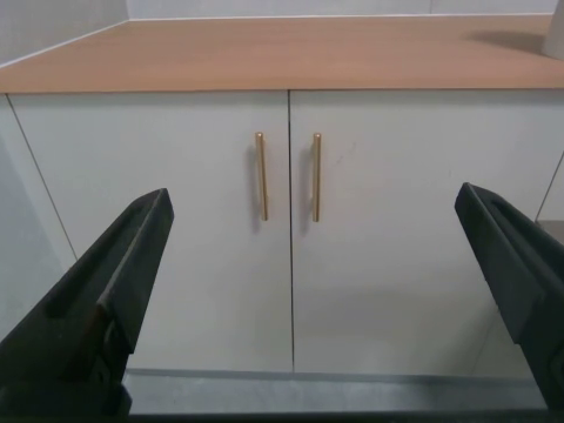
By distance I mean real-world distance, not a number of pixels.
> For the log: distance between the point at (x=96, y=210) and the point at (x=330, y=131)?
394 millimetres
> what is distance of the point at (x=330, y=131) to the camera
526 millimetres
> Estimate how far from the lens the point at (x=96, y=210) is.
624 millimetres
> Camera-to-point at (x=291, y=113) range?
515 millimetres
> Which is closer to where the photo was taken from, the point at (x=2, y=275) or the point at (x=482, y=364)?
The point at (x=2, y=275)
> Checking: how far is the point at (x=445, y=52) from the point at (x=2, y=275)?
754 millimetres
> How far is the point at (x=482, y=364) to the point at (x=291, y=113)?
692 millimetres
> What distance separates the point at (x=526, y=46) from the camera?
607 millimetres
